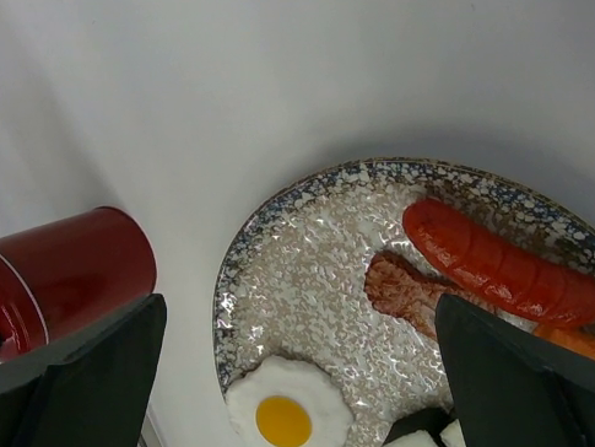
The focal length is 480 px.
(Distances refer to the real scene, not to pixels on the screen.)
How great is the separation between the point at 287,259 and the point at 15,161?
0.943 ft

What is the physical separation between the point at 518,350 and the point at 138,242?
0.309m

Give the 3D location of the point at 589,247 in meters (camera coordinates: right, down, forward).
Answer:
(0.124, 0.010, 0.200)

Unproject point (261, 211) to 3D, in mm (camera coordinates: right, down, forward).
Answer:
(-20, -6, 278)

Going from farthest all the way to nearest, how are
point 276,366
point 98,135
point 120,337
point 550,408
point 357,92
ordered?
1. point 98,135
2. point 276,366
3. point 357,92
4. point 120,337
5. point 550,408

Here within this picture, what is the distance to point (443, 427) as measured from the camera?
25.8 centimetres

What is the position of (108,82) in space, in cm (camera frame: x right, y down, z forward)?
(-13.3, -9.9, 34.4)

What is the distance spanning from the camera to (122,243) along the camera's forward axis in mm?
348

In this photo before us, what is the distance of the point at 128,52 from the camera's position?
32.7cm

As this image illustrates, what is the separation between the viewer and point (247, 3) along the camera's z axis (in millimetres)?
273

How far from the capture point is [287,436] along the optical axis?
318 mm

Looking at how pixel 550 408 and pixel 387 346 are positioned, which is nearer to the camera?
pixel 550 408

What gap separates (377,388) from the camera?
289mm

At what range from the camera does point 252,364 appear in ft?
1.083

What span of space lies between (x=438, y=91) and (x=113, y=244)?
0.241 m

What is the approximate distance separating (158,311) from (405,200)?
0.470ft

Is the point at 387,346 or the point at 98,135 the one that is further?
the point at 98,135

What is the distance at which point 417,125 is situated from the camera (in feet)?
0.796

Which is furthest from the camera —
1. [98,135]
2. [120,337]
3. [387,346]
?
[98,135]

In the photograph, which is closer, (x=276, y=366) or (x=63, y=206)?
(x=276, y=366)

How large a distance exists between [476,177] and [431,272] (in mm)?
59

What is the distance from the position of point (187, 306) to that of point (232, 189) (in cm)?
10.7

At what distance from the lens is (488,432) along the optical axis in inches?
4.15
